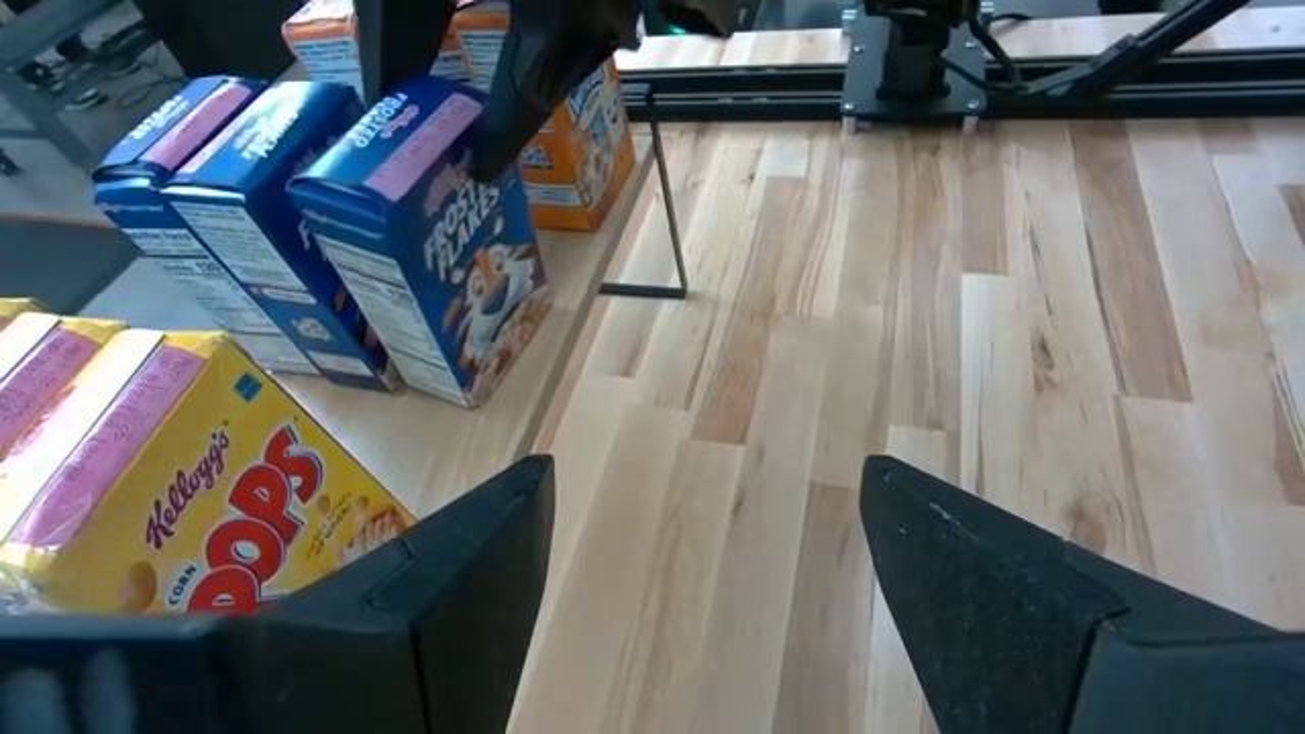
Q1. how big is the blue cereal box at (423,233) lengthwise
Report lengths in centimetres.
A1. I'd guess 12.3 cm.

Q2. How wide does the hand have to open to take the blue cereal box at (423,233) in centimetres?
A2. Somewhere near 8.0 cm.

Q3. How far away from the viewer does the blue cereal box at (423,233) sit in centimetres?
A3. 24.0 cm, roughly.

